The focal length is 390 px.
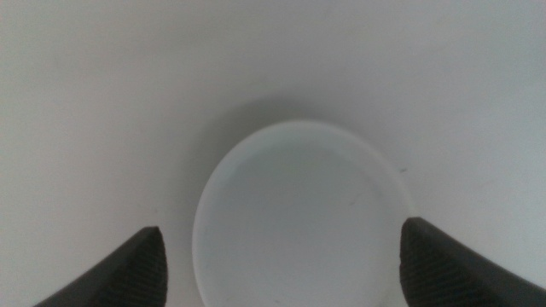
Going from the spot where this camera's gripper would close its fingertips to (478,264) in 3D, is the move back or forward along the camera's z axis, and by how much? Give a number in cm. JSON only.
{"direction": "back", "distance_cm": 3.0}

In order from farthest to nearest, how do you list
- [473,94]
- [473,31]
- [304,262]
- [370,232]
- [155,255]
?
1. [473,31]
2. [473,94]
3. [370,232]
4. [304,262]
5. [155,255]

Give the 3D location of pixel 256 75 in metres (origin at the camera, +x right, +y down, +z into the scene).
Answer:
(-0.019, -0.074, 0.358)

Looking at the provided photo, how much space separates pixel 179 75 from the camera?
1.102 ft

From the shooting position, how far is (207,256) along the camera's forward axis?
29.3cm

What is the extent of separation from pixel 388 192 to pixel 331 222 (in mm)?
67

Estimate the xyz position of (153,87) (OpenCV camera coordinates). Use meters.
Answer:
(-0.104, -0.057, 0.326)

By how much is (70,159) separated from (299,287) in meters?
0.199

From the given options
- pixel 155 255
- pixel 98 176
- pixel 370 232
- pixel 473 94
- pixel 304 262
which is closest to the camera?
pixel 155 255

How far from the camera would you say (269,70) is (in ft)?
1.193

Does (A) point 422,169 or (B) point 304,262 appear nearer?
(B) point 304,262

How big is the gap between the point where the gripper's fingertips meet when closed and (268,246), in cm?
19.4

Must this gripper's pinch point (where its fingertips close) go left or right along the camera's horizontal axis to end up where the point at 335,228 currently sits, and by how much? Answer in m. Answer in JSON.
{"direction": "right", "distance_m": 0.046}

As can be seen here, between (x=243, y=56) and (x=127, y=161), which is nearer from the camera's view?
(x=127, y=161)

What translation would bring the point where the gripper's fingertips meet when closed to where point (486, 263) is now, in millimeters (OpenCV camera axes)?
(45, -3, -29)

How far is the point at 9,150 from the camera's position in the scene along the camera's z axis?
0.277 m

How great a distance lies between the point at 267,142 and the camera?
0.336 metres

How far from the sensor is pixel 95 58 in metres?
0.318

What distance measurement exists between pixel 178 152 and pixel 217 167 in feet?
0.111

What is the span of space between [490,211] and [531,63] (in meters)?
0.214

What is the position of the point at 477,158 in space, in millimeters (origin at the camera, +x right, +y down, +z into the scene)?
(206, 3, 400)

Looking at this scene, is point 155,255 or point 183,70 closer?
point 155,255

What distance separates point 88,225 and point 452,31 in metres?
0.424

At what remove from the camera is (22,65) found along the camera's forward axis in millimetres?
298

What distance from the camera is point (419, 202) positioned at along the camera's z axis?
362 mm

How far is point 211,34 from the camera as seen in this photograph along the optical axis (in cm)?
35.9

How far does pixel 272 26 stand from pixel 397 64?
13.8 centimetres
